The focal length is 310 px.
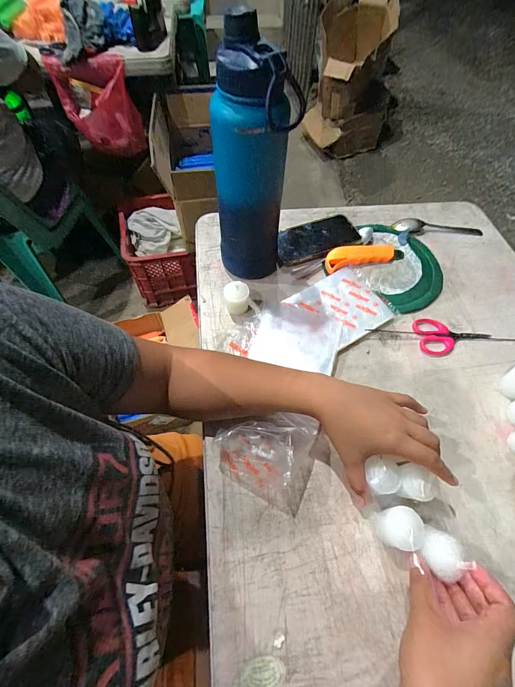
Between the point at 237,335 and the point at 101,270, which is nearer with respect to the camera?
the point at 237,335

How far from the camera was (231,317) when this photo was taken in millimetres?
473

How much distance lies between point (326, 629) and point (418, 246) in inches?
22.25

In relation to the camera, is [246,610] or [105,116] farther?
[105,116]

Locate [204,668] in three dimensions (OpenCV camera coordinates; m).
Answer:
(-0.071, 0.429, 0.405)

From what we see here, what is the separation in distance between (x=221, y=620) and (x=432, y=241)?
64.7 centimetres

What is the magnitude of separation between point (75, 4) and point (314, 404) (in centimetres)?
128.9

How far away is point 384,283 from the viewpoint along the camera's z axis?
1.661ft

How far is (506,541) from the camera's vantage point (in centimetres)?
33.4

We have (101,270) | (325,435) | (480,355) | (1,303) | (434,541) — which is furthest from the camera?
(101,270)

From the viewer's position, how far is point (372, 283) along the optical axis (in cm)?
50.3

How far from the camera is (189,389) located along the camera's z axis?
35.9cm

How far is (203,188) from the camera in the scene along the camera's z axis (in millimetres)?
891

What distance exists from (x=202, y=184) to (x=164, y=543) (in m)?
0.870

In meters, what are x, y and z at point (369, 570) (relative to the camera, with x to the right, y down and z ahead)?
(0.116, 0.234, 0.317)

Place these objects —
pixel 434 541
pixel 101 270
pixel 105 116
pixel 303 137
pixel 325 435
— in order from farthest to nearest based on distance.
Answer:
pixel 303 137, pixel 101 270, pixel 105 116, pixel 325 435, pixel 434 541

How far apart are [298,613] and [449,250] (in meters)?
0.596

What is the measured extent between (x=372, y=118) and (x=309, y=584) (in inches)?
89.27

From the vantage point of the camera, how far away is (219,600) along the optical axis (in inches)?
12.07

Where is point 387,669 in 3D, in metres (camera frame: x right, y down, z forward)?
(0.118, 0.295, 0.279)

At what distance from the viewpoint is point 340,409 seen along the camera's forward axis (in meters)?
0.317

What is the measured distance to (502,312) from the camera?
498mm

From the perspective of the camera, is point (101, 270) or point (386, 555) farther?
point (101, 270)
